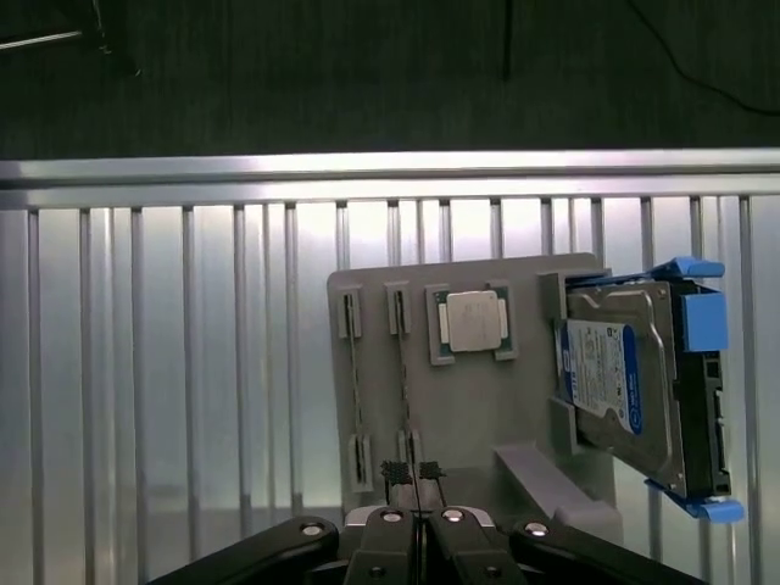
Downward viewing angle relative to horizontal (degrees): 88
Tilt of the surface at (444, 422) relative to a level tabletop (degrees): 1
